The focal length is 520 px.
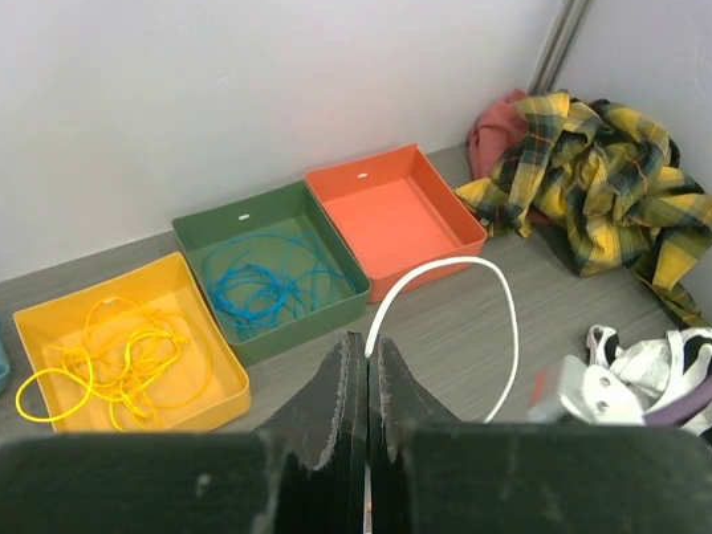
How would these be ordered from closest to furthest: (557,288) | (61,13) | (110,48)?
(61,13) < (110,48) < (557,288)

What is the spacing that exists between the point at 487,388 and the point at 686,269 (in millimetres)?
315

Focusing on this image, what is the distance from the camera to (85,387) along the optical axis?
22.63 inches

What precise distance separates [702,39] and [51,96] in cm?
73.3

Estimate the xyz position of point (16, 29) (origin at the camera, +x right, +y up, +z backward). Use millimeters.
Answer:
(-294, 206, -467)

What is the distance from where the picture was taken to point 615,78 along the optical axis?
0.737 metres

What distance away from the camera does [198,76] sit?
575mm

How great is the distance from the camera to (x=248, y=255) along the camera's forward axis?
709 mm

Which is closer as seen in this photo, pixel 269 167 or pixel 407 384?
pixel 407 384

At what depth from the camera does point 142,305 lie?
64.0 cm

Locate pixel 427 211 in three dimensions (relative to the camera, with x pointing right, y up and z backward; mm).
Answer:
(109, 84, -786)

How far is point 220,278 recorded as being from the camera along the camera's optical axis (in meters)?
0.680

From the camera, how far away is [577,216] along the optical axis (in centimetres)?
69.0

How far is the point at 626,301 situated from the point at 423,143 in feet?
1.275

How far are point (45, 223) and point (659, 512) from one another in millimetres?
709

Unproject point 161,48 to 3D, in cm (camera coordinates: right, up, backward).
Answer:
(-19.6, 22.0, -53.5)

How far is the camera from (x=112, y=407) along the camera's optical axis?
551 millimetres

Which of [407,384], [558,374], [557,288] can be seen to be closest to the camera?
[407,384]

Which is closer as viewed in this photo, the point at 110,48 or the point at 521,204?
the point at 110,48

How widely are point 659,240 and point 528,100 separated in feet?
0.873

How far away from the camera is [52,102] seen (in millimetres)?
525

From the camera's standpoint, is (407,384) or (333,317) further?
(333,317)

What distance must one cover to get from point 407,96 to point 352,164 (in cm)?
12.6
